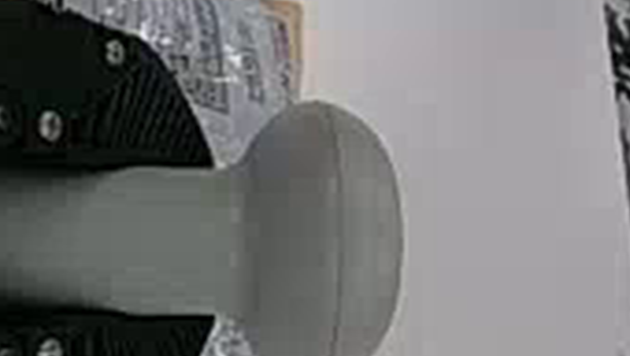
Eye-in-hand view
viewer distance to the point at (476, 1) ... 48.4 centimeters
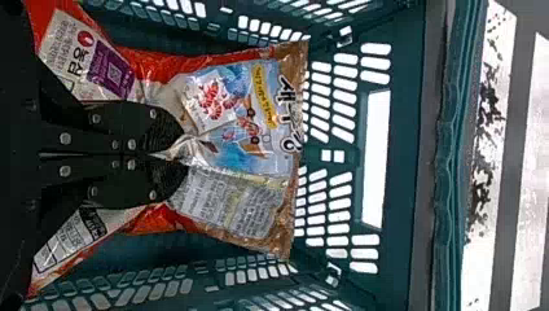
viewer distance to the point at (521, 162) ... 206.5 centimeters
